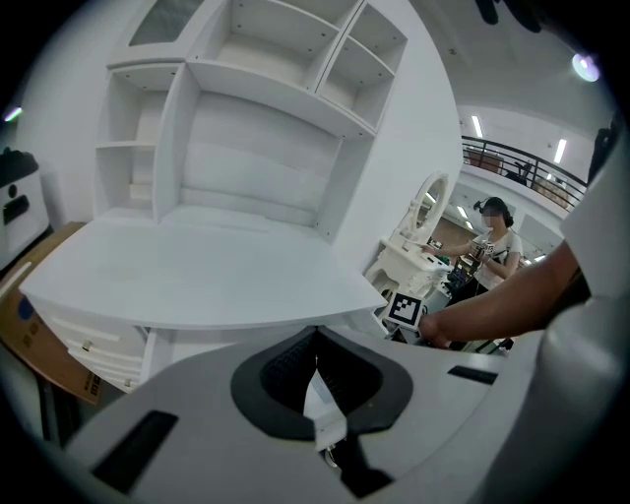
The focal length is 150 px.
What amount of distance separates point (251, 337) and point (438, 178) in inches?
71.32

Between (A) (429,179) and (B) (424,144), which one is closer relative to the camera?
(B) (424,144)

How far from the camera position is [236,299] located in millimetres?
260

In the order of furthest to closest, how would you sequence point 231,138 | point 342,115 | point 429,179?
point 429,179
point 231,138
point 342,115

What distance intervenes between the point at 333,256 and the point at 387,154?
80.4 centimetres

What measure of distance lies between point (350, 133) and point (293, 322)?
741 millimetres

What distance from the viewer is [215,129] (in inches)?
17.26

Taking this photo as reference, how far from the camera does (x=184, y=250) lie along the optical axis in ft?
1.011

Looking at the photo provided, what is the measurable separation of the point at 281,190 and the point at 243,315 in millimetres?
624

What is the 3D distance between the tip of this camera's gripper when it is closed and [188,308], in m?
0.244

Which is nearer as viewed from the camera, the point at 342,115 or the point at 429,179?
the point at 342,115

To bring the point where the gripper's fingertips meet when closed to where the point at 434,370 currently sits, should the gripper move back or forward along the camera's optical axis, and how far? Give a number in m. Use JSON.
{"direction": "back", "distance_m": 0.068}

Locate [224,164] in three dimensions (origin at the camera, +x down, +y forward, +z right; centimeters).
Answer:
(-38.5, 53.4, -38.9)

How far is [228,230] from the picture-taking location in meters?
0.471

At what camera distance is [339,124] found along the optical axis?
1.618 ft

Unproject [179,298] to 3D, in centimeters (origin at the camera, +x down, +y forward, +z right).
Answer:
(8.1, 20.6, -24.1)

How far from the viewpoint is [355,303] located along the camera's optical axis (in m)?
0.373

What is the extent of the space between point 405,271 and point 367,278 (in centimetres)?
39.6

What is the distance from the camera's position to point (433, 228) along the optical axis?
1.601m

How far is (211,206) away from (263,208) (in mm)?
245

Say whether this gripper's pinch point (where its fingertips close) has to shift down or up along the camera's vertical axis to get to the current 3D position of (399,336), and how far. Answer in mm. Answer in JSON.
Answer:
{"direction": "down", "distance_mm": 104}

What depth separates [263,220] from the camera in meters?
0.656

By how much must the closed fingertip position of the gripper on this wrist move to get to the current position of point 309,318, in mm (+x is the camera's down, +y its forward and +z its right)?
(77, 175, -18)

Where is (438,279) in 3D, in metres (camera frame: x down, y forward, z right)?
(0.279, 1.331, 1.339)

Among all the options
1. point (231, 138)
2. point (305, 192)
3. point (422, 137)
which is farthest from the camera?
point (422, 137)

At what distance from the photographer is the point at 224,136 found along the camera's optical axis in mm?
472
